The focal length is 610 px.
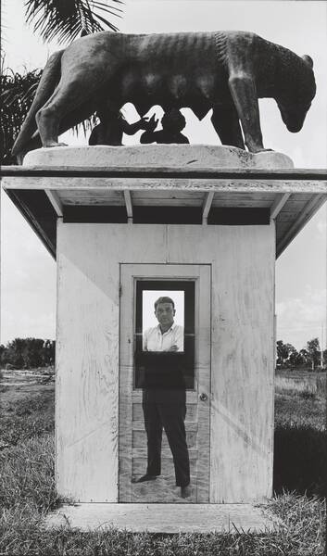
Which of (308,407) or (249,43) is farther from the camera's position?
(308,407)

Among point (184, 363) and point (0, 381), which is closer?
point (184, 363)

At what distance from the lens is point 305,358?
22.4m

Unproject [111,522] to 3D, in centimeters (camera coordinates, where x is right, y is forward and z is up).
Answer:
(-46, 534, -215)

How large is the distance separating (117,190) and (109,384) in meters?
1.90

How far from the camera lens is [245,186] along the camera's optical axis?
541cm

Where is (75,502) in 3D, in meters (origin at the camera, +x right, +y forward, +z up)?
(-0.86, 5.94, -2.20)

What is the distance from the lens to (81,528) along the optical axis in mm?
5215

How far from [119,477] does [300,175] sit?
11.0ft

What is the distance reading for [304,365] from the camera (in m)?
22.2

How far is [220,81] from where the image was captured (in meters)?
6.48

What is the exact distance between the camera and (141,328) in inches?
237

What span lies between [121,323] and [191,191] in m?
1.48

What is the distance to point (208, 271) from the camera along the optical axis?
19.8ft

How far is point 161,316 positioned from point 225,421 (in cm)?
121

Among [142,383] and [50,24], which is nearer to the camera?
[142,383]

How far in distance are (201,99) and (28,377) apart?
40.0 ft

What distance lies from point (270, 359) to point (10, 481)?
9.84 feet

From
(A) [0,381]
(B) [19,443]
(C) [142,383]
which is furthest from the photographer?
(A) [0,381]

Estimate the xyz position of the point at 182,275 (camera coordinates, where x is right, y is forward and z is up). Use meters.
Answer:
(0.19, 6.02, 0.02)

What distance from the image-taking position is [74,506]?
5.86m

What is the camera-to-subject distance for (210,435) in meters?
5.96

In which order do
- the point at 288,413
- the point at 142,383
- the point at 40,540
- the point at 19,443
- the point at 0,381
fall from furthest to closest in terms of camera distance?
the point at 0,381
the point at 288,413
the point at 19,443
the point at 142,383
the point at 40,540
